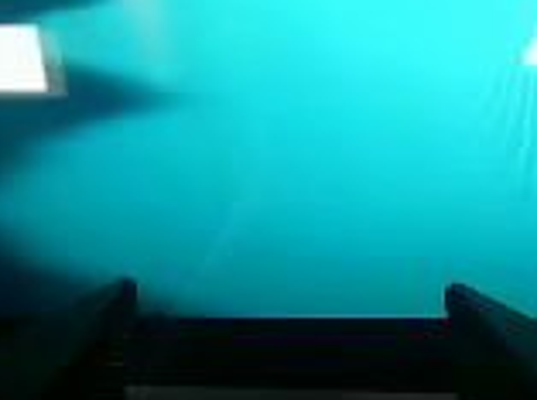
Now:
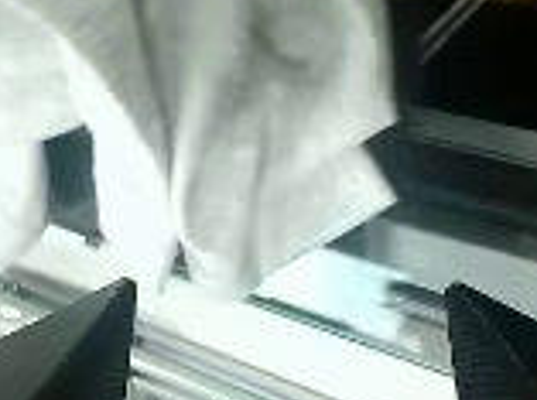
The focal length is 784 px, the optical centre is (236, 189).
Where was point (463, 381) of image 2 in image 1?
on the gripper
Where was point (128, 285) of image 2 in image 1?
on the gripper
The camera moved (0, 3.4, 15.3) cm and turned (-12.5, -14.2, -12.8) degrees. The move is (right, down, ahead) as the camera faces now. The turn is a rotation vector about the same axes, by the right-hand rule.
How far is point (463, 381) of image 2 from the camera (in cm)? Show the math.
Same point in image 1: it moves with the camera, so can't triangulate
Estimated depth ≈ 15.4 cm
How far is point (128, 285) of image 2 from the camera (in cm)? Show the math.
Same point in image 1: it moves with the camera, so can't triangulate
Estimated depth ≈ 16.3 cm
